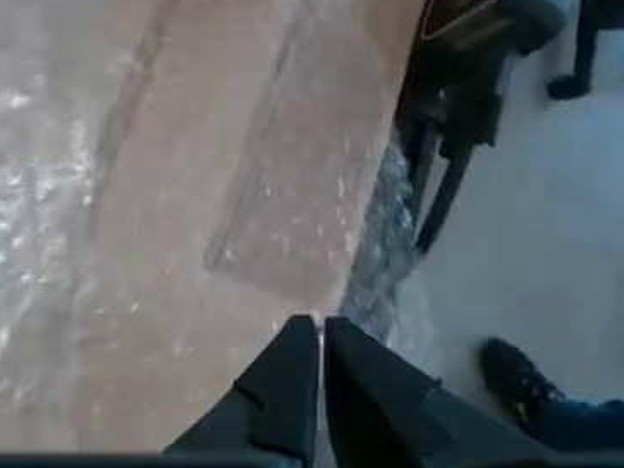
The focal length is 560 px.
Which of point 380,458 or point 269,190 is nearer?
point 380,458

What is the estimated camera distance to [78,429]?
0.15 meters

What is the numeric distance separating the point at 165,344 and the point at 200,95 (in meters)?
0.08

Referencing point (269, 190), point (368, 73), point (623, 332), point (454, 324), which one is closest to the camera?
point (269, 190)

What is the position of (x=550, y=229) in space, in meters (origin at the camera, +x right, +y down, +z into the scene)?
(0.538, -0.009, 1.300)

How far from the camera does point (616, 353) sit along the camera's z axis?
1318mm

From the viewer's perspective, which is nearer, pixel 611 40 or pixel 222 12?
pixel 222 12

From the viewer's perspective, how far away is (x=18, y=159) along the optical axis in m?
0.16

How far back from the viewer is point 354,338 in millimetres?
93

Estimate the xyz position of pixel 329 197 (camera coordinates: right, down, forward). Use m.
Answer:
(0.006, -0.013, 0.198)

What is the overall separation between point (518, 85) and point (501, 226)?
1.134 ft

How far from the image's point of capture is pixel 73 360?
0.15 meters

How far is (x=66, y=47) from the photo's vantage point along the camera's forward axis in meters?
0.17

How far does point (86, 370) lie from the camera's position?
0.510 ft

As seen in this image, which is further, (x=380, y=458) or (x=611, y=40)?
(x=611, y=40)

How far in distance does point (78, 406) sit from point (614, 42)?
65.58 inches

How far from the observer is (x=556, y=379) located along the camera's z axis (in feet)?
4.05

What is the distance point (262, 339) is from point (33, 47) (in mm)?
114

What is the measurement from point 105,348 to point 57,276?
25 mm

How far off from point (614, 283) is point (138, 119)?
4.630ft

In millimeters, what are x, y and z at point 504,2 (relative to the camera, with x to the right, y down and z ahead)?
(60, -72, 180)

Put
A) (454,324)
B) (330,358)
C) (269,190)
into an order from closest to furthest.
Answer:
(330,358) → (269,190) → (454,324)

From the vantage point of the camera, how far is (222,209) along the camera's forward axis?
0.593 ft
